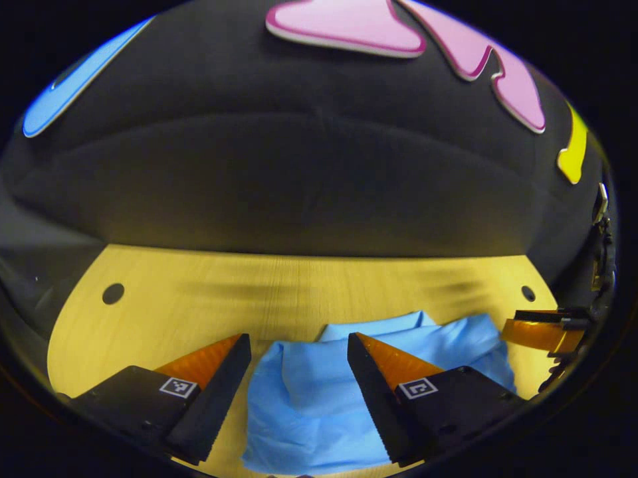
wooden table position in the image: (195, 299)
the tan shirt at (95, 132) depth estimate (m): Tan shirt not found.
